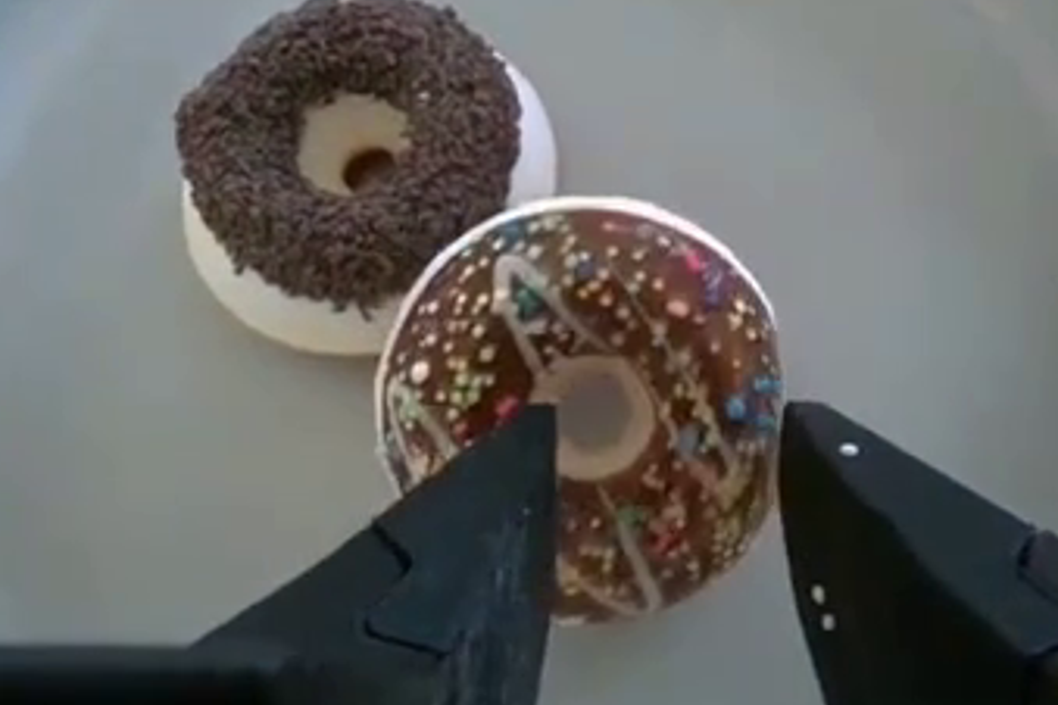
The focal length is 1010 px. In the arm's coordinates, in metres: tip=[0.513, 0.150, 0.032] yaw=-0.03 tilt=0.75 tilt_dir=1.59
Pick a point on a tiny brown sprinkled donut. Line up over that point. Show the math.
Tiny brown sprinkled donut: at (582, 410)
Going straight down, the gripper lands at: (675, 459)
Error right in the image ≈ -0.010 m
Error up in the image ≈ 0.006 m
Image right, in the arm's axes = (cos(yaw), sin(yaw)) = (cos(-0.03), sin(-0.03)) = (1.000, -0.030)
Image up, in the arm's axes = (-sin(yaw), cos(yaw)) = (0.030, 1.000)
Move = error right × image right + error up × image up = -0.010 × (1.000, -0.030) + 0.006 × (0.030, 1.000) = (-0.010, 0.006) m
Target = tip + move = (0.513, 0.150) + (-0.010, 0.006) = (0.503, 0.156) m
Length of the move = √((-0.010)² + 0.006²) = 0.012 m
Lined up before moving (within 0.02 m)? 0.012 < 0.02, so yes
